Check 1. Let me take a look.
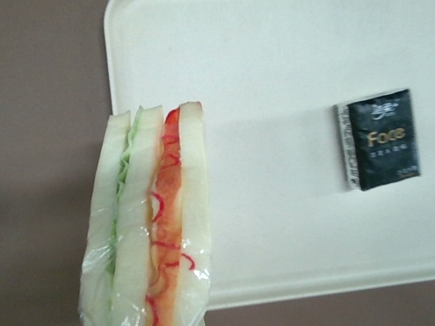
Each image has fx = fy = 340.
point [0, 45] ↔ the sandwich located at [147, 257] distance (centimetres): 23
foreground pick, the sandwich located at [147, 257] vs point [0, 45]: sandwich located at [147, 257]
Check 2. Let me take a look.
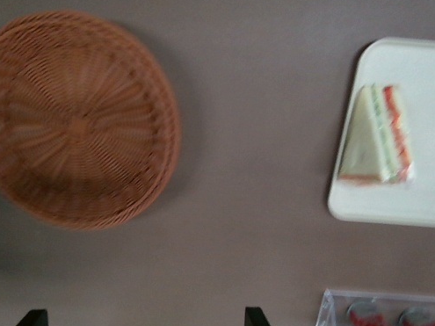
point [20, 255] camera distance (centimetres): 55
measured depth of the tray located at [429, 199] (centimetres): 54
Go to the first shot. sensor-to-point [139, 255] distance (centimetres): 11
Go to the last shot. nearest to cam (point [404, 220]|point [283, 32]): point [283, 32]
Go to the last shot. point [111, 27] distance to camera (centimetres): 42
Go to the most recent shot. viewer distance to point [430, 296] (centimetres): 59
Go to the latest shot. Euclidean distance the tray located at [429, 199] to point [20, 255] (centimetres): 67
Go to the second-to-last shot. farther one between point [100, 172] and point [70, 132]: point [70, 132]
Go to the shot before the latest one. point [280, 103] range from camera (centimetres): 30
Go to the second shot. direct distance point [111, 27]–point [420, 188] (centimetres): 50
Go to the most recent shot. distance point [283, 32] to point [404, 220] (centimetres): 35
